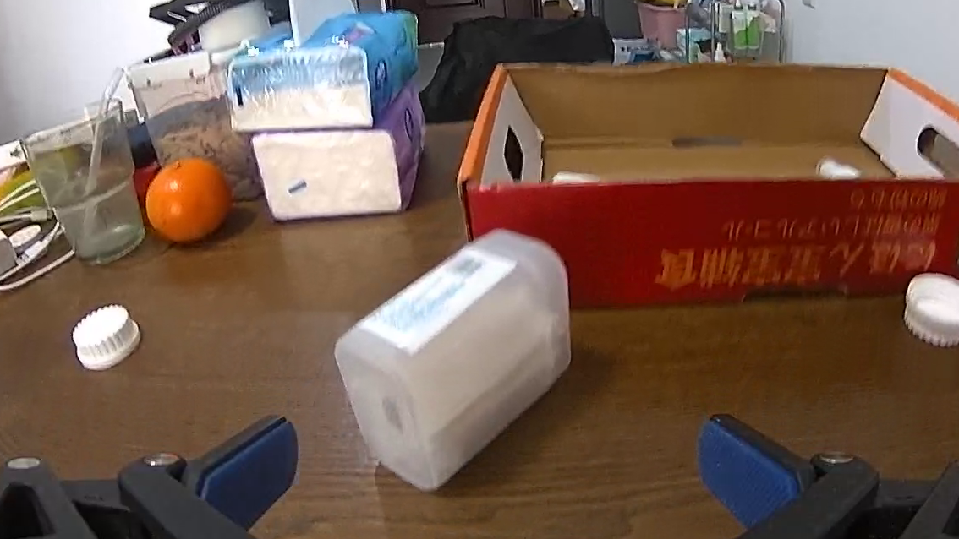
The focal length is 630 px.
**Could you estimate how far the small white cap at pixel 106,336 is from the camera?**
0.304 m, roughly.

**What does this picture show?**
It shows a gripper's view of a wooden table holding a tipped-over translucent container, white caps, an open red cardboard box and various household items.

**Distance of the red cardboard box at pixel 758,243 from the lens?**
0.287 m or so.

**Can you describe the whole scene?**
A translucent white plastic container with a label lies on its side on a brown wooden table, with white ridged caps to either side and an open red cardboard box behind it. At the back left are an orange, a glass with a straw, packs of tissues and other clutter. Two blue-padded gripper fingers reach in from the bottom of the view.

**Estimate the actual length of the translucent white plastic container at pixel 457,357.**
around 0.100 m

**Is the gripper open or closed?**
The gripper is open.

